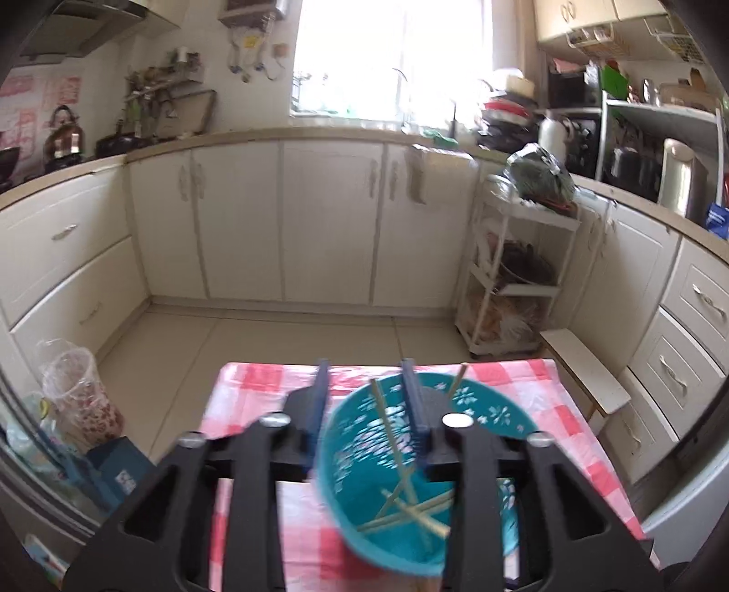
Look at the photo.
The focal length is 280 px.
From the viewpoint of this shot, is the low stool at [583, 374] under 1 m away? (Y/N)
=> Y.
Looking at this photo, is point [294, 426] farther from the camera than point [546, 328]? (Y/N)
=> N.
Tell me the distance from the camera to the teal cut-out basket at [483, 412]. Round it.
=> Approximately 0.17 m.
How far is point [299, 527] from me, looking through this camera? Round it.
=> Approximately 0.19 m.
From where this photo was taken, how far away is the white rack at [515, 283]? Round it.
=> Approximately 0.89 m.
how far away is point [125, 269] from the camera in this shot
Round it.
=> Approximately 0.92 m.
